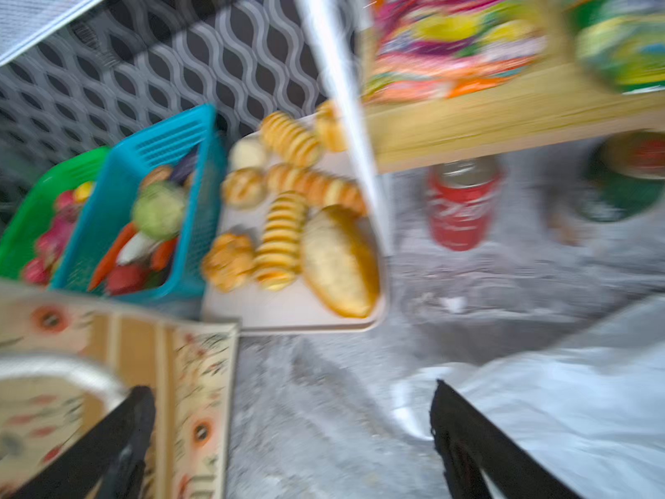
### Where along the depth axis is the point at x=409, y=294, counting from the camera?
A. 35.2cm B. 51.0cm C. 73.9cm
A

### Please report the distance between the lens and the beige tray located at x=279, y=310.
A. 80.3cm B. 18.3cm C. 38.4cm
C

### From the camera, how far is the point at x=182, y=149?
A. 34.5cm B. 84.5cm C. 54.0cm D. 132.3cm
C

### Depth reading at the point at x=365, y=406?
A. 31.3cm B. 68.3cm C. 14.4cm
A

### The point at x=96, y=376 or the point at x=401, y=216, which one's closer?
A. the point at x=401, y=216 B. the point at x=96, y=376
B

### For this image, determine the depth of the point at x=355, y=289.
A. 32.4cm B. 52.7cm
A

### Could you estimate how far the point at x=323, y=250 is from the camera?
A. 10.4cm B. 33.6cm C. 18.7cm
B

